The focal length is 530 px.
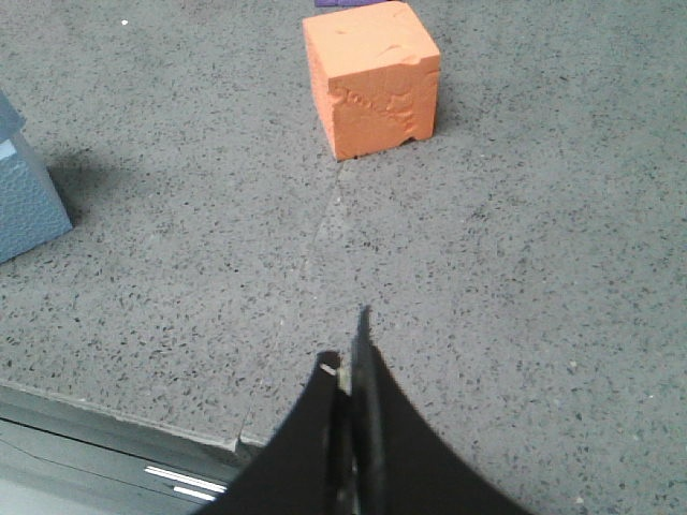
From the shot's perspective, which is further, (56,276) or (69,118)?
(69,118)

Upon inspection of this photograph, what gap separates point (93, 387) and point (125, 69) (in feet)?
0.813

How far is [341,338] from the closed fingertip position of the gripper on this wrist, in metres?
0.135

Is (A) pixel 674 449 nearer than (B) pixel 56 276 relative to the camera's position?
Yes

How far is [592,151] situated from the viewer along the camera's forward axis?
1.021 feet

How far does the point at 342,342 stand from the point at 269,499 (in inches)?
7.33

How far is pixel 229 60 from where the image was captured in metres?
0.389

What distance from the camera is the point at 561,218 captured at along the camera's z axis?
0.284 m

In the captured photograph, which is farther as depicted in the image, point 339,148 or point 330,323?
point 339,148

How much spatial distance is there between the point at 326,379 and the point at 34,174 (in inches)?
9.56

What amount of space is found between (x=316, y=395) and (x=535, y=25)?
0.381 meters

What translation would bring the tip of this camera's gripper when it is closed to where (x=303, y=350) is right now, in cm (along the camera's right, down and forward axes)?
(-2.0, 1.8, 13.2)

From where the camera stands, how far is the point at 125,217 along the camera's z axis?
0.305 meters

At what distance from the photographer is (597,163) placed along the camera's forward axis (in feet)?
1.001

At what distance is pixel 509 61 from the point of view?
0.366 meters

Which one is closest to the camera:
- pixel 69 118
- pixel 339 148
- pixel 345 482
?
pixel 345 482

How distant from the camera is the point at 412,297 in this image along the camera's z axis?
26.1 cm

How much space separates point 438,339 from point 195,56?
11.07 inches

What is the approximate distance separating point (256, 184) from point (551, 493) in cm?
21.5

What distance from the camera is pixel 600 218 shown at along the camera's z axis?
282 millimetres

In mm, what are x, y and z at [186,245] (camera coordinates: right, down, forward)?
(-84, 0, 290)

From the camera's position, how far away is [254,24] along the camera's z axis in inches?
16.38

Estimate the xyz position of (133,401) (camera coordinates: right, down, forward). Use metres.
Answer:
(-0.093, 0.070, 0.239)

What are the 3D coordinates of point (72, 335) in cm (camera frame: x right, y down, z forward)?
(-13.2, 4.4, 26.2)

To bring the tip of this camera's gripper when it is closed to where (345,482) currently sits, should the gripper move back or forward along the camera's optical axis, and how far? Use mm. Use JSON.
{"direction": "back", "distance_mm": 26}

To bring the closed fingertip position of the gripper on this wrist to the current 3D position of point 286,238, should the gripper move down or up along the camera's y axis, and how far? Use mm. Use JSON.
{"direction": "up", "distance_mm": 35}

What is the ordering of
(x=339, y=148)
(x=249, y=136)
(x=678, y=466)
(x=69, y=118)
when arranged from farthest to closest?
(x=69, y=118)
(x=249, y=136)
(x=339, y=148)
(x=678, y=466)
